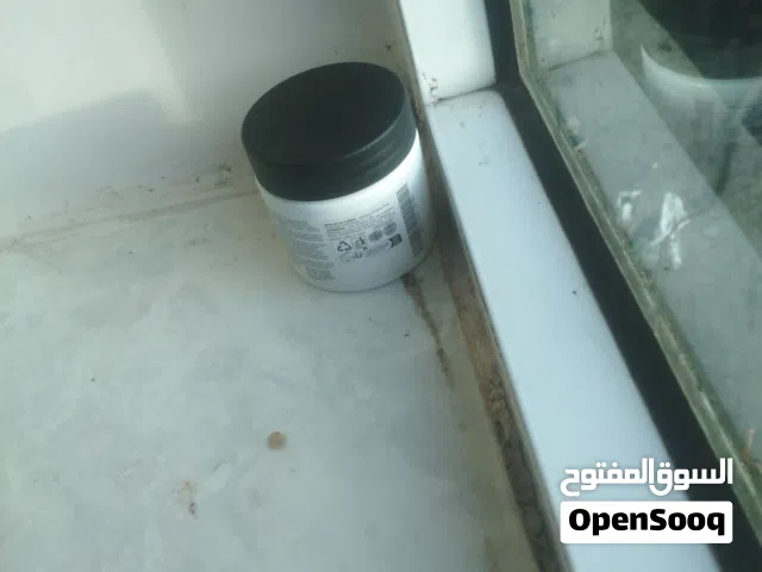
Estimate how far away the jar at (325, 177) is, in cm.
30.5
